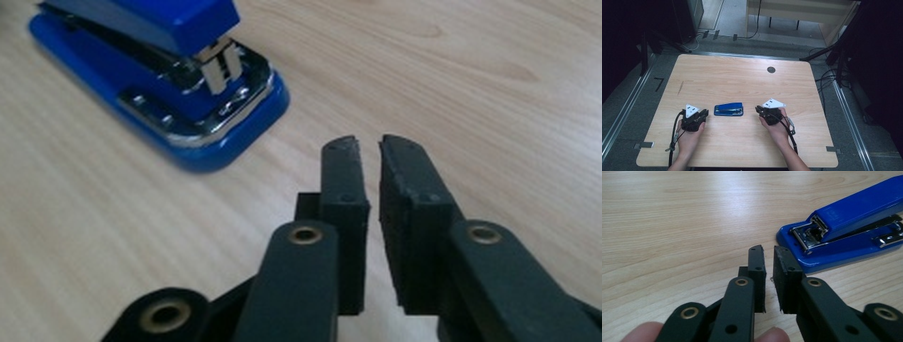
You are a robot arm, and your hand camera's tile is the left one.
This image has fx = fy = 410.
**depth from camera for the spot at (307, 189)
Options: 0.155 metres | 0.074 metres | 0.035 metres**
0.155 metres

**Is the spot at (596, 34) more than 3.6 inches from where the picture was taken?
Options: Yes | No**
Yes

